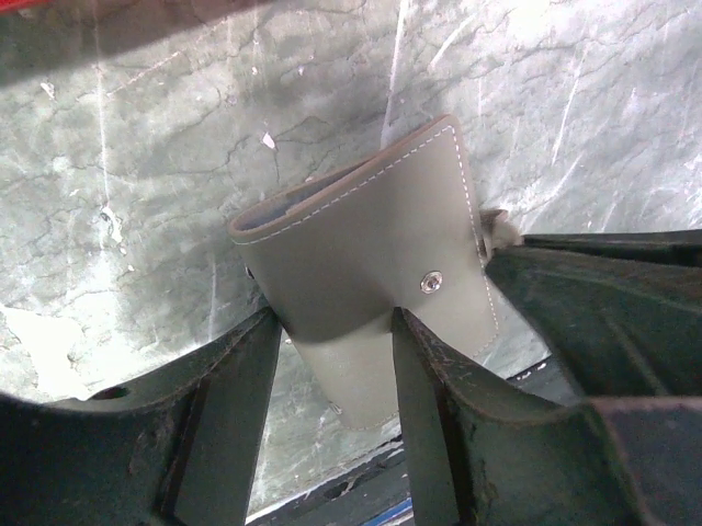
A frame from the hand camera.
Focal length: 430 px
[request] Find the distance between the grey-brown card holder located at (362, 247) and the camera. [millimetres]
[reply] 131 millimetres
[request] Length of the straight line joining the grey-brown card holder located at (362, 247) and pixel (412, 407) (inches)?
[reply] 1.9 inches
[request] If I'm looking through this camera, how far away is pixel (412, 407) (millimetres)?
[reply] 113 millimetres
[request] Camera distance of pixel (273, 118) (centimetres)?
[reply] 12.0 centimetres
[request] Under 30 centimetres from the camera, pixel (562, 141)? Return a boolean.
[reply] True
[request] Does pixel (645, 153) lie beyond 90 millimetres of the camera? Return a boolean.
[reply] True
